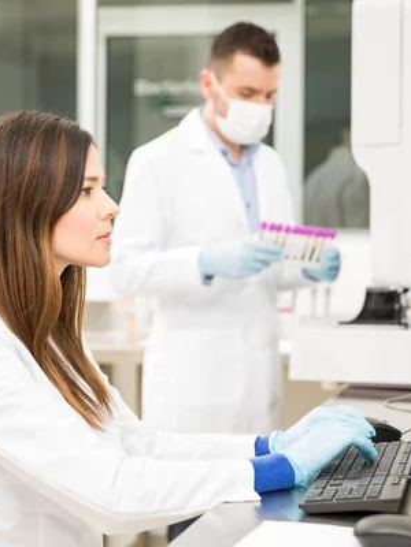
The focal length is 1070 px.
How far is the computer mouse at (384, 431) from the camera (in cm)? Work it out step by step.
Edge pixels: (367, 417), (400, 439)
True size ≈ 5.8 cm
Apparent size = sqrt((400 - 367)^2 + (439 - 417)^2) = 40 px
Distance = focal length * true size / apparent size = 1070 * 5.8 / 40 = 155.2 cm
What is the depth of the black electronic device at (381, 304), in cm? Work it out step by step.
Edge pixels: (348, 323), (407, 325)
True size ≈ 12.3 cm
Apparent size = sqrt((407 - 348)^2 + (325 - 323)^2) = 59 px
Distance = focal length * true size / apparent size = 1070 * 12.3 / 59 = 223.1 cm
